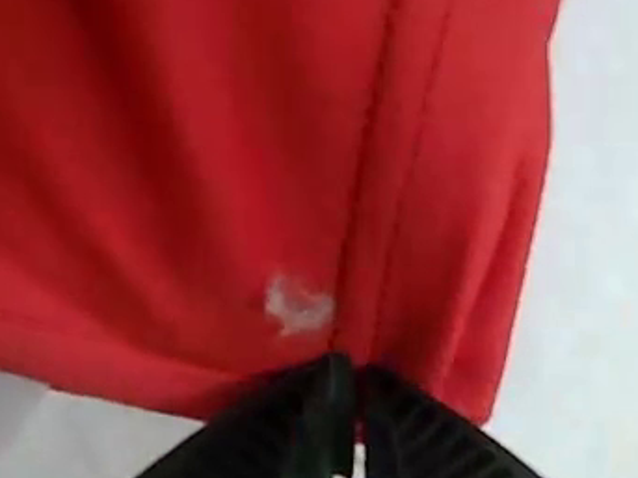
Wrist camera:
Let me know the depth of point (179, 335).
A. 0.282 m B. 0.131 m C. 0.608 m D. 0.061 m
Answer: B
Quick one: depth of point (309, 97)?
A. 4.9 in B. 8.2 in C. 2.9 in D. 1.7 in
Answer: A
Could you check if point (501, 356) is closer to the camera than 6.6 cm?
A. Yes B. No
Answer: B
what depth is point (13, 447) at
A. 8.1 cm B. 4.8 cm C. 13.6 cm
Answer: C
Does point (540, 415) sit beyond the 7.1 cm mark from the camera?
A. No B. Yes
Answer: B
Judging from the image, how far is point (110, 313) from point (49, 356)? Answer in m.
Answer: 0.011 m
